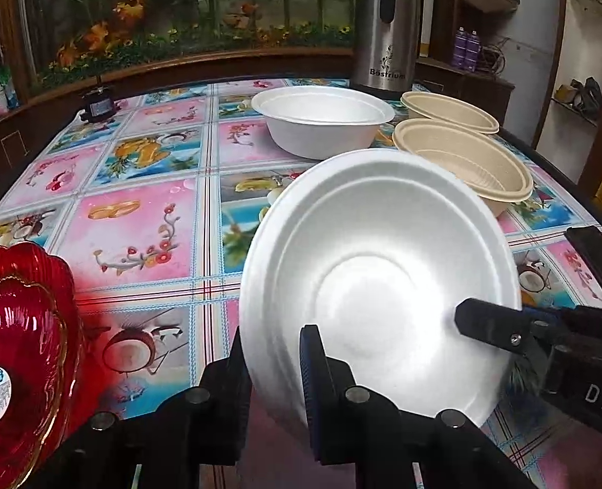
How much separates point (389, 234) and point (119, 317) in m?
0.165

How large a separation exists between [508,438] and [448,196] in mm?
133

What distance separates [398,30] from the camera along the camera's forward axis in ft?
1.487

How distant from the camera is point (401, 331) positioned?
0.491ft

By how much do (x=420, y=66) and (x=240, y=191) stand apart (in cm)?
142.8

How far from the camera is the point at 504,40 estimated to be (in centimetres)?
119.5

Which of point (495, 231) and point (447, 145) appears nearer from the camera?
point (495, 231)

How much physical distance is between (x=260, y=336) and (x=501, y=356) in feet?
0.374

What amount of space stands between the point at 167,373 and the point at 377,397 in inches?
4.62

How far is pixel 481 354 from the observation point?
130 millimetres

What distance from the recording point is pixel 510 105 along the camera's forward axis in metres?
1.336

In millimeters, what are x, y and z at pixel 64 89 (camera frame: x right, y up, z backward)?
(-974, 667, -933)

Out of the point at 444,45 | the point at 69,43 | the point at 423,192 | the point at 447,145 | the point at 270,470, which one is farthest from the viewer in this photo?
the point at 444,45

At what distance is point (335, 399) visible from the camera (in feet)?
0.260

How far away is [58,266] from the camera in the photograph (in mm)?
137

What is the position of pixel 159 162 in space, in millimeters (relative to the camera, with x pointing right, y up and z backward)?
(-157, 94, -320)

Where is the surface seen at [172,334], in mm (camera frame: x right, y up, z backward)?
(-72, -51, -165)

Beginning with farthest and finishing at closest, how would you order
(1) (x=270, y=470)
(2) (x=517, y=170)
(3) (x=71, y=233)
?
(2) (x=517, y=170)
(3) (x=71, y=233)
(1) (x=270, y=470)

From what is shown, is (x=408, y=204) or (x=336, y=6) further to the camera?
(x=336, y=6)

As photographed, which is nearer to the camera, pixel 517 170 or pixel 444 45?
pixel 517 170

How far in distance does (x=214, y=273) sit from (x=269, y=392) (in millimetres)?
121

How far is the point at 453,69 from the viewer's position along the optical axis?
1.225 metres

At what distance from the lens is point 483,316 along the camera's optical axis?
12.6cm
